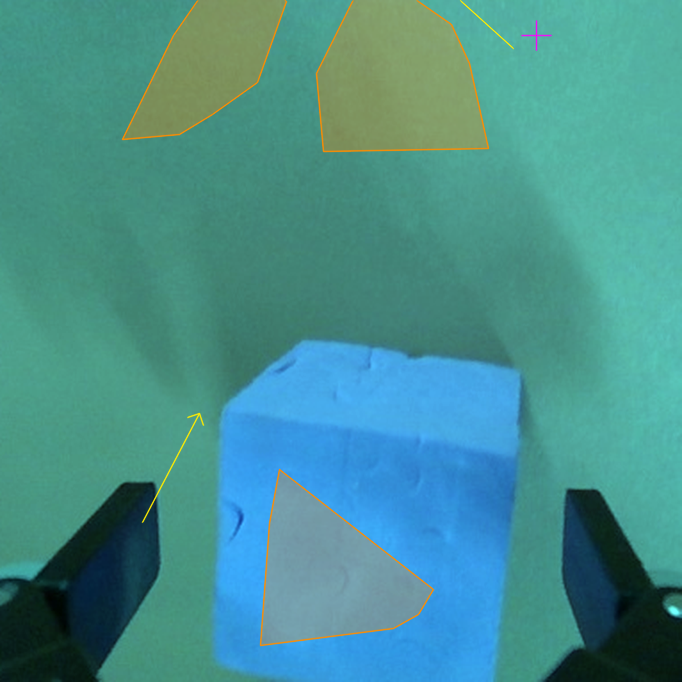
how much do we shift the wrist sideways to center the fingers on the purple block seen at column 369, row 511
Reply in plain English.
Roughly 0.3 centimetres right.

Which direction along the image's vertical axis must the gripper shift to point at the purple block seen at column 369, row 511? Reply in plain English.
Up, as the camera sees it.

